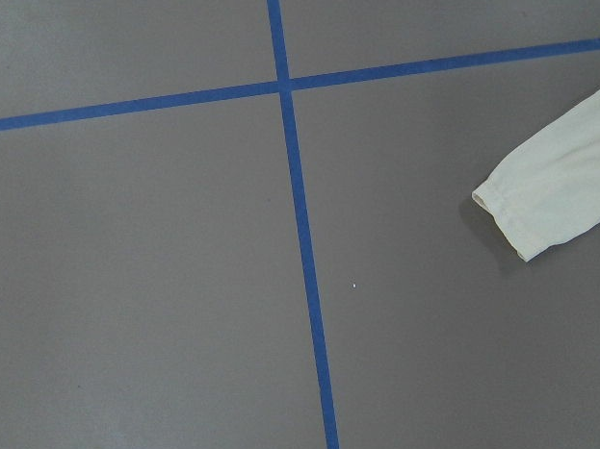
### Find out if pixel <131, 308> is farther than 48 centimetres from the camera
no

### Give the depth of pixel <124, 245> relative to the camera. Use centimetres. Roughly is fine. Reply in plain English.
Looks like 37 centimetres.

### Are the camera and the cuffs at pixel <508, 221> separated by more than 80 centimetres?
no

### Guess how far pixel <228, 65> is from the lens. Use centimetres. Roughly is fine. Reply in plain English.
Close to 37 centimetres.

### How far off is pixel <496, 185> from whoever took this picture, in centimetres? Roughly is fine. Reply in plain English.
36 centimetres from the camera.

